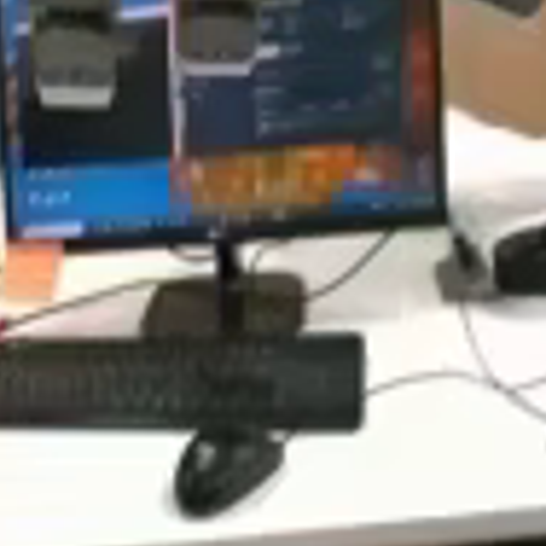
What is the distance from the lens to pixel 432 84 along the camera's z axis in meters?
0.937

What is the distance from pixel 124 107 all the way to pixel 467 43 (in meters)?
1.662

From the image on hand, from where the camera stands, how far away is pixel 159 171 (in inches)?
38.01

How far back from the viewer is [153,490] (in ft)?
2.266

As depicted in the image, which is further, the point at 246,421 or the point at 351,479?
the point at 246,421

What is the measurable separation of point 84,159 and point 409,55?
15.75 inches

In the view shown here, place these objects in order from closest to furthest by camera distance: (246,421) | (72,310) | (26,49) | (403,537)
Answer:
1. (403,537)
2. (246,421)
3. (26,49)
4. (72,310)

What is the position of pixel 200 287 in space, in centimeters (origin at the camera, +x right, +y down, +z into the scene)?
(-9.9, 1.4, 106.6)

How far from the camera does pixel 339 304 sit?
1.016 m

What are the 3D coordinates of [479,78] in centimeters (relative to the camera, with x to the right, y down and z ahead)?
(60.3, -43.6, 242.7)

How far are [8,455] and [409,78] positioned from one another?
0.543 m

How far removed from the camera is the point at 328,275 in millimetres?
1117

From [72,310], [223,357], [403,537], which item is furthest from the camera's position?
[72,310]

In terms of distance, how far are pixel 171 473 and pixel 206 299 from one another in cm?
33.1

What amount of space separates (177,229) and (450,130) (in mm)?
349

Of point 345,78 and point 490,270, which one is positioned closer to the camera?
point 345,78

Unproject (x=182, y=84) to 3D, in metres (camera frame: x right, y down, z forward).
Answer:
(-0.110, -0.172, 0.953)

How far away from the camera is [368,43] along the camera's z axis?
0.936 metres

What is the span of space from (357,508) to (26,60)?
0.593 meters

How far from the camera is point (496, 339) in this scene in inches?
35.50

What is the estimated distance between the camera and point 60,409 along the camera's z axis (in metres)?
0.798

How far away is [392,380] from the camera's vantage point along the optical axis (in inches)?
32.91

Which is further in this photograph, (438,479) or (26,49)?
(26,49)
